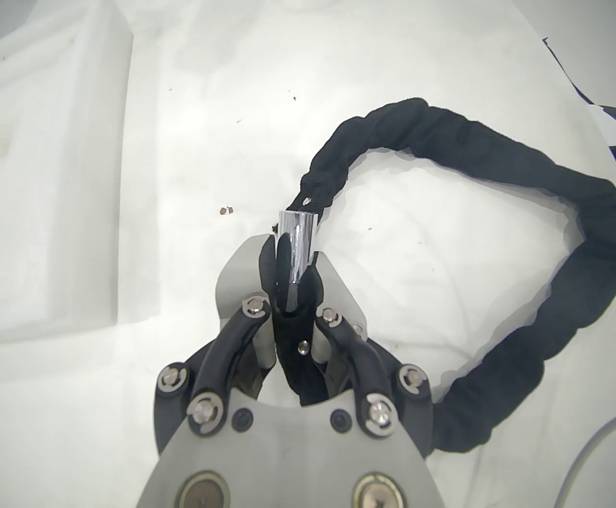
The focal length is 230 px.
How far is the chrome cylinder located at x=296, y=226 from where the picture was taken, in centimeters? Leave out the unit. 11.4
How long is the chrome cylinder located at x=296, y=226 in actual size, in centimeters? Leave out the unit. 4.8
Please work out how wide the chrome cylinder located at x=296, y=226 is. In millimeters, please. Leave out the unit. 17
